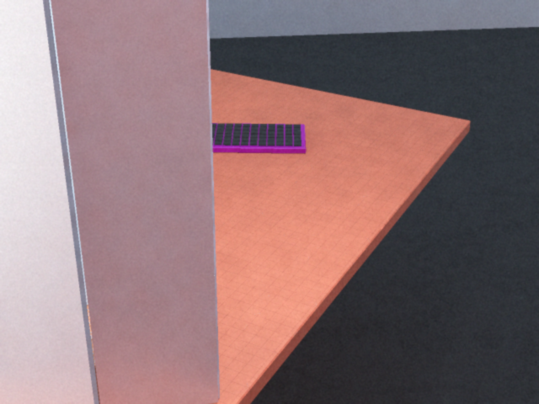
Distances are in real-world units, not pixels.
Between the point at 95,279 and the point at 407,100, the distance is 2.97 meters.
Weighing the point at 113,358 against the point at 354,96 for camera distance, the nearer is the point at 113,358.
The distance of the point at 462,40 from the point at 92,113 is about 3.95 meters.
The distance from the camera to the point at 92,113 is 0.86 meters.
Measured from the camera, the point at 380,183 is 1.65 meters away.
